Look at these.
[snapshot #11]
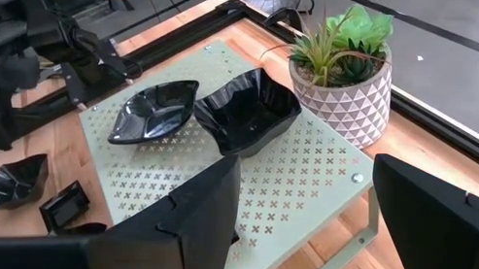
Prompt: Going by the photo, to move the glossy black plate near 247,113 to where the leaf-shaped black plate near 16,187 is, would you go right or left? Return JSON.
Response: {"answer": "left"}

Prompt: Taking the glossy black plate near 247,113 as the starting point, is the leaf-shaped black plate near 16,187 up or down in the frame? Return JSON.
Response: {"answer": "down"}

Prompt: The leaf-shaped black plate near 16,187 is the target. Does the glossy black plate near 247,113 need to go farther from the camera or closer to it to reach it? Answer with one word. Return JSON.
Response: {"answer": "farther"}

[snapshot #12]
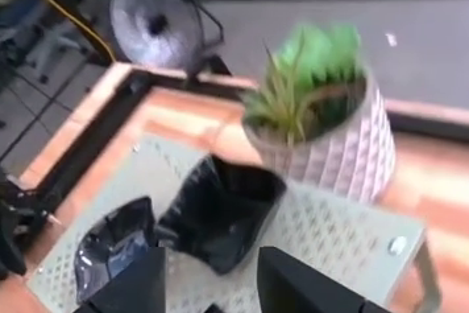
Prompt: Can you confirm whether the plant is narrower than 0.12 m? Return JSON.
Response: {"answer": true}

